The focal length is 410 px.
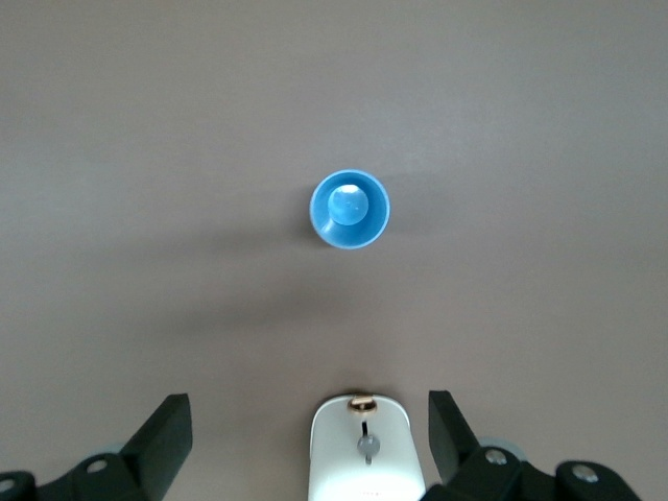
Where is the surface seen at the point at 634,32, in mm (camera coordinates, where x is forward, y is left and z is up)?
(481, -357, 263)

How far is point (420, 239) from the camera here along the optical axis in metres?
0.530

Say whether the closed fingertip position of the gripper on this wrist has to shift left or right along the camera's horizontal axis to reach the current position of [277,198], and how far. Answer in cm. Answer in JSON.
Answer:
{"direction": "left", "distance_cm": 6.6}

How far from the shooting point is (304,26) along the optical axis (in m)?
0.487

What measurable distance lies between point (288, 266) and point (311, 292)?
0.047m

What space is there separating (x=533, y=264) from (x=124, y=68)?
1.908ft

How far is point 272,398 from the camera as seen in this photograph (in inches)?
22.59

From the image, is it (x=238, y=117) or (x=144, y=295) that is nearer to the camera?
(x=238, y=117)

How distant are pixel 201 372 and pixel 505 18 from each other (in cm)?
60.5

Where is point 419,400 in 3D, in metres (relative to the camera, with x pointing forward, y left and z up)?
(0.569, -0.116, -0.210)

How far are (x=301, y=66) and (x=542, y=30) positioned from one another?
0.966ft

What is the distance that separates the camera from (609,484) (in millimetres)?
92

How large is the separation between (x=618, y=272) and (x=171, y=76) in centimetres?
63.2

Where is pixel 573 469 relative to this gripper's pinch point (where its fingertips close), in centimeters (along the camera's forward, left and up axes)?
(-6.6, -6.9, 0.7)

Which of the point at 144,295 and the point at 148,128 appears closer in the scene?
the point at 148,128

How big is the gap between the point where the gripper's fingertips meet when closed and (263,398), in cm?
44.6

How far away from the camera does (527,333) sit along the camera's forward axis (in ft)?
1.802

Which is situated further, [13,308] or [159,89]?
[13,308]

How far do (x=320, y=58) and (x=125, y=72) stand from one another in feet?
0.804

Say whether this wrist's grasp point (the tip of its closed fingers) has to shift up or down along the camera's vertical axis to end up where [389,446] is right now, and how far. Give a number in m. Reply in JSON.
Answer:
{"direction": "down", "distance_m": 0.162}

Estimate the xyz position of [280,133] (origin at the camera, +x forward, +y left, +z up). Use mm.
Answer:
(510, 71, 150)

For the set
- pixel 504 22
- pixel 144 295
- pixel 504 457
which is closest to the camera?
pixel 504 457

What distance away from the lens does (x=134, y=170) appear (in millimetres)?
522

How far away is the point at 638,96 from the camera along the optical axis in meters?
0.493

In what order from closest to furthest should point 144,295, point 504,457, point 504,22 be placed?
point 504,457 < point 504,22 < point 144,295

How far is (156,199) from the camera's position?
0.528m

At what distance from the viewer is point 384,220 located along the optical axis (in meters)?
0.425
